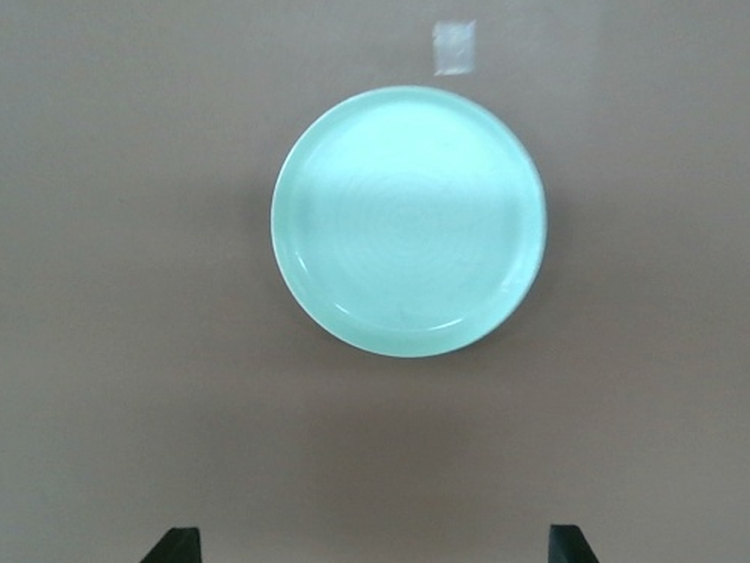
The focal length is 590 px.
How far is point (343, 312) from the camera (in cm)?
43.8
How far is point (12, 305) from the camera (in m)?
0.442
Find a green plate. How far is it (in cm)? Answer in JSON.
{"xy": [409, 204], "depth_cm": 40.8}
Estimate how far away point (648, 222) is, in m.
0.409
